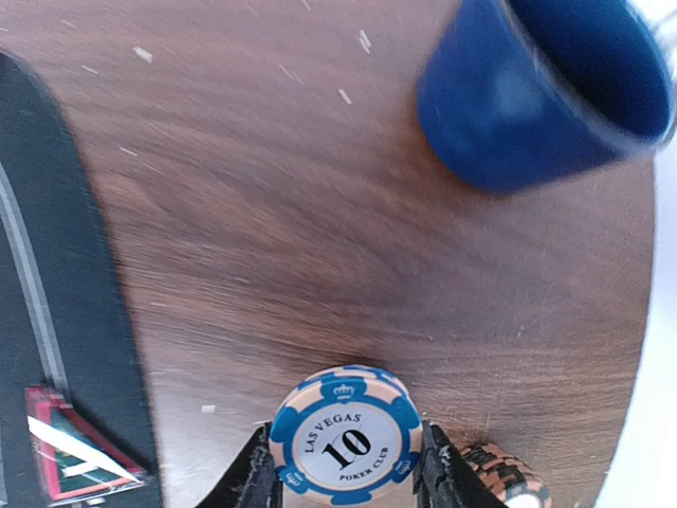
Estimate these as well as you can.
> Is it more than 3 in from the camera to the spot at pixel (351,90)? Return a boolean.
True
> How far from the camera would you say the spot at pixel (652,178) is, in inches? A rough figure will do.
7 in.
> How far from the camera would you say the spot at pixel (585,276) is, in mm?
167 mm.
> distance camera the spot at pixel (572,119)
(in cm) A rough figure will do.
8 cm.
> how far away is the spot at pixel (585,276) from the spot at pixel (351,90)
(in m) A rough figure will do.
0.16 m.
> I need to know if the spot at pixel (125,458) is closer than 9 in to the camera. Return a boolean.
True
